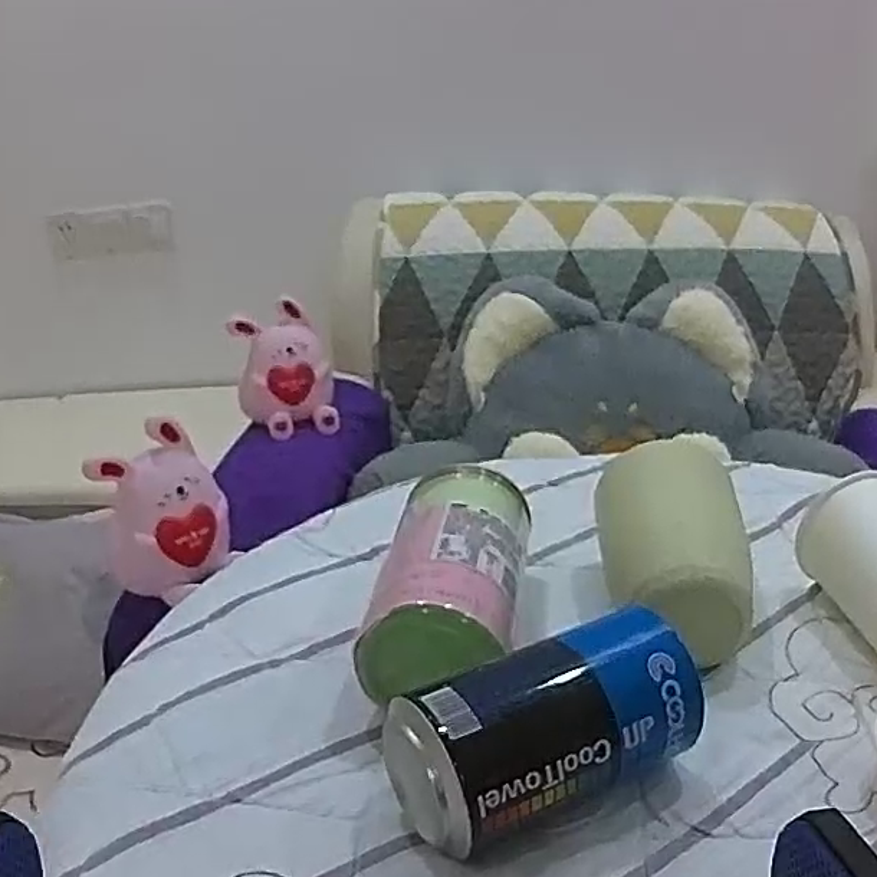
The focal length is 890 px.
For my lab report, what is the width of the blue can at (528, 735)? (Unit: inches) 2.3 in
